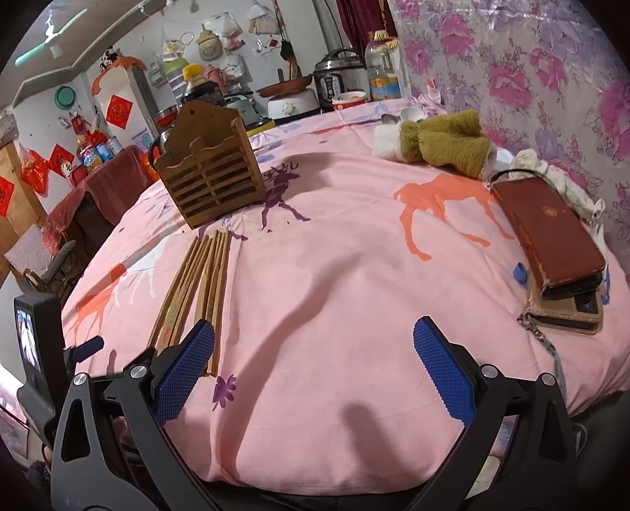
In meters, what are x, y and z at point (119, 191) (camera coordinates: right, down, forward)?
(-1.563, -0.480, 1.420)

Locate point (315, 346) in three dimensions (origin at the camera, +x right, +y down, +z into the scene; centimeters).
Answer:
(0.1, 7.2, 17.3)

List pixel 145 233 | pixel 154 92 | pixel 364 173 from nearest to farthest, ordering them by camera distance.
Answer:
1. pixel 364 173
2. pixel 145 233
3. pixel 154 92

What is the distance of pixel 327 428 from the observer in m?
0.124

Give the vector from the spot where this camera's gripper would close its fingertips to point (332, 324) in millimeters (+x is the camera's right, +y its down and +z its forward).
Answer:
(12, 21, 54)

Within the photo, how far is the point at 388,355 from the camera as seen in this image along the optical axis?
6.01 inches

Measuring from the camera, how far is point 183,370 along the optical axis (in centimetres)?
7.4

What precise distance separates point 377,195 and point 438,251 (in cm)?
11.7

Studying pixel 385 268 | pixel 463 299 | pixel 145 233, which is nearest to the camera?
pixel 463 299

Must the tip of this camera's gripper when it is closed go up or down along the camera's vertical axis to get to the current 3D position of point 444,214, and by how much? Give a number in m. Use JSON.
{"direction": "up", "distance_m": 0.077}

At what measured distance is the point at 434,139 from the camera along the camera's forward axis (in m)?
0.271

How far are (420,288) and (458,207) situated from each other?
0.392 ft

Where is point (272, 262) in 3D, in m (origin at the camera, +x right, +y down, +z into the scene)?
(-0.046, 0.012, 0.256)

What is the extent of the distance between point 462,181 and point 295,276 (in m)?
0.240

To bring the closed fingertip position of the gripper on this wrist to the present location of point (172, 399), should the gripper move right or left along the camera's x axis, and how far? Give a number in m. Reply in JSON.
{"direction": "left", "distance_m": 0.051}

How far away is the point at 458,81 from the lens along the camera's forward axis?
388mm

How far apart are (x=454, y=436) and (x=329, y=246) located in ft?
0.672

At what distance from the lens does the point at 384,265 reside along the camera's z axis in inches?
8.35

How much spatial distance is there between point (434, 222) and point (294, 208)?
6.97 inches

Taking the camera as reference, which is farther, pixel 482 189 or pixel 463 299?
pixel 482 189

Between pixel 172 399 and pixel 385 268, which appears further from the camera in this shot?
pixel 385 268

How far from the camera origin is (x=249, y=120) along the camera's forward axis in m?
0.882

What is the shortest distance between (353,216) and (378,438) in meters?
0.224

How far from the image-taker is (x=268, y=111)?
0.895m

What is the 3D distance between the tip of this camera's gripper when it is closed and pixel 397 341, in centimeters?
7.1

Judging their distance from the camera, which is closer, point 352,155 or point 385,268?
point 385,268

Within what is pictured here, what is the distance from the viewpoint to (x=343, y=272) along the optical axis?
0.218m
